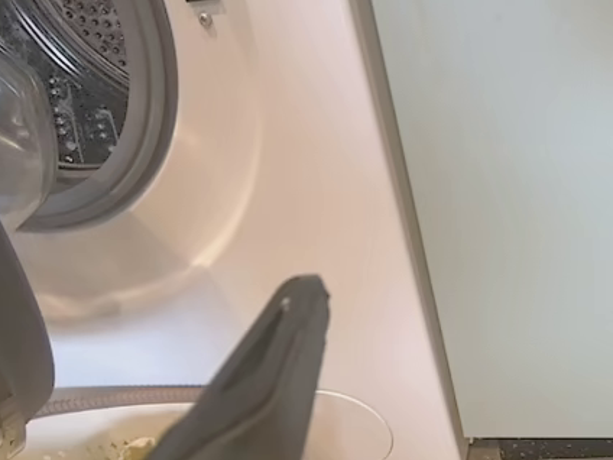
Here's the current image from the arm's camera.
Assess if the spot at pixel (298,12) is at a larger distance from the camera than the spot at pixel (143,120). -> No.
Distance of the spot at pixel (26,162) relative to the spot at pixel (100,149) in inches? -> Approx. 2.1 in.
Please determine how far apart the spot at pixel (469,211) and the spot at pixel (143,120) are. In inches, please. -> Approx. 9.3 in.
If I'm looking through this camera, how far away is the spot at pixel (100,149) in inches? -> Approx. 23.1 in.
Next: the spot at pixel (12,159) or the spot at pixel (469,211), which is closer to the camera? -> The spot at pixel (469,211).
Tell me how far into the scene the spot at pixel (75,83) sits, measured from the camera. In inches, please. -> Approx. 21.8 in.
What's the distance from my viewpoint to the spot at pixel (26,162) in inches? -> Approx. 23.3 in.
